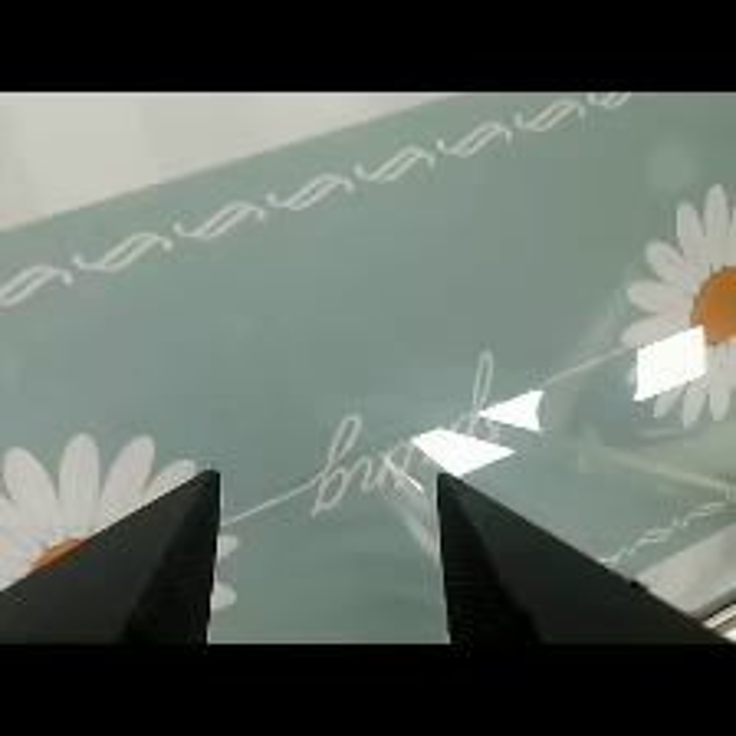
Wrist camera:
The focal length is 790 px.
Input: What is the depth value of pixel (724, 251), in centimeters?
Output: 38 cm.
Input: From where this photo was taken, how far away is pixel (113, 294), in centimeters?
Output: 27 cm.
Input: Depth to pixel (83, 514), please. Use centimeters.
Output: 29 cm.
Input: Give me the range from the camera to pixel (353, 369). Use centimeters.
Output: 32 cm.
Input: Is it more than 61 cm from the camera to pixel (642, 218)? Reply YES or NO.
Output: NO.
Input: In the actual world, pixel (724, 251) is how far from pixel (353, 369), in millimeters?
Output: 198 mm.
